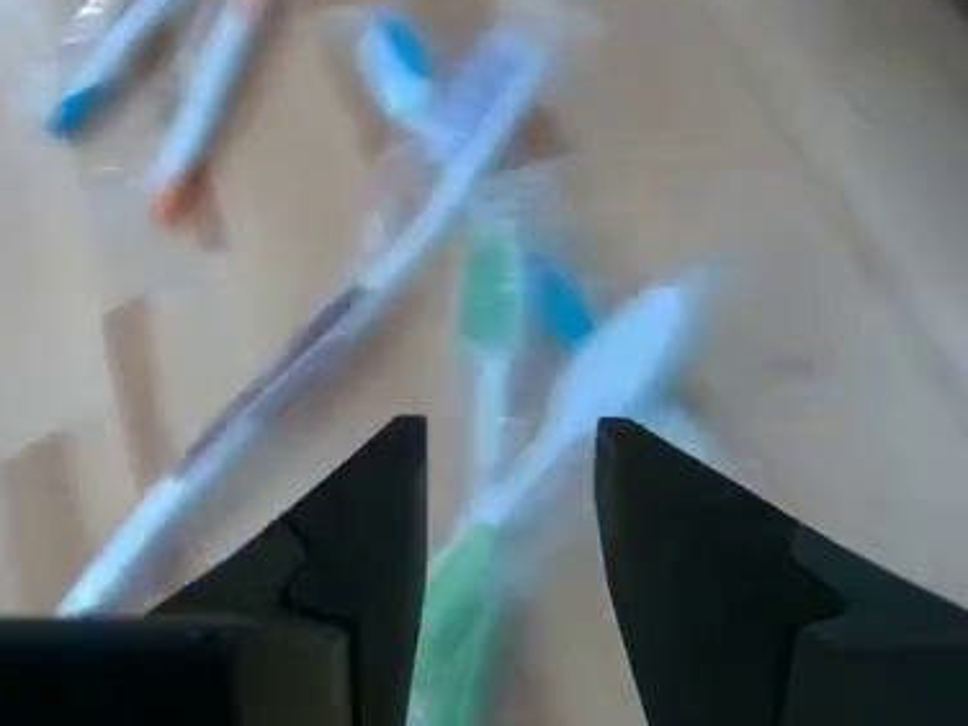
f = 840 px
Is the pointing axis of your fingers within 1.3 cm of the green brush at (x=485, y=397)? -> nope
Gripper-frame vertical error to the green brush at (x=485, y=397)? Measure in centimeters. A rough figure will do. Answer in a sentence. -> In gripper coordinates, the vertical correction needed to align with the green brush at (x=485, y=397) is 3 cm down.
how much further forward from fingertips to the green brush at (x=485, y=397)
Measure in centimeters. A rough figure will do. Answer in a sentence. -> The forward distance from the fingertips along the gripper's pointing direction to the green brush at (x=485, y=397) is 7 cm.
